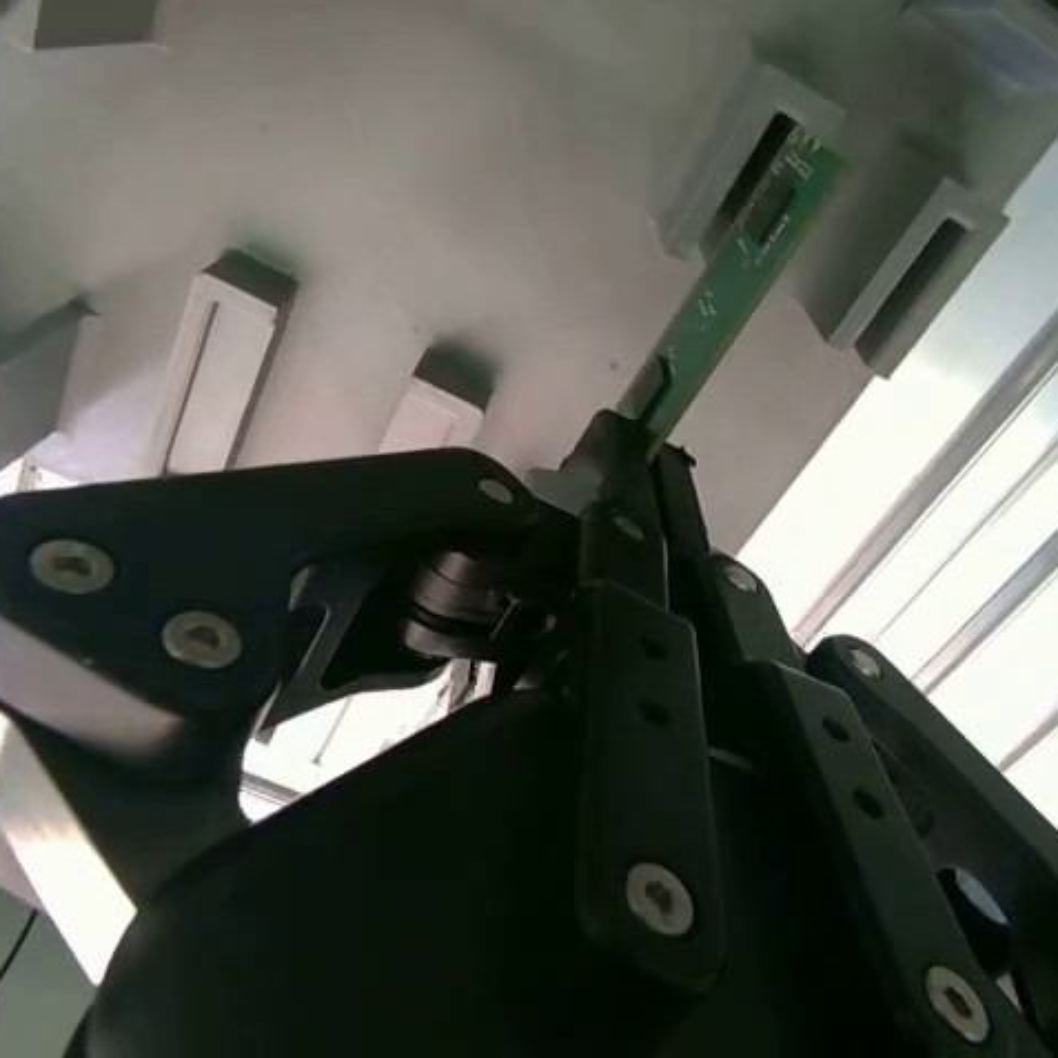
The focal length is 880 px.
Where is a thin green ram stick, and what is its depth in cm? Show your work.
Pixel: (746, 260)
Endpoints: (645, 426), (823, 142)
Apparent size = sqrt((823 - 645)**2 + (426 - 142)**2) = 335 px
Real size ~ 5.6 cm
Depth = focal length * real size / apparent size = 880 * 5.6 / 335 = 14.7 cm
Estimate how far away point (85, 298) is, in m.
0.192
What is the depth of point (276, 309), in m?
0.181
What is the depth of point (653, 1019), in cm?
6.1
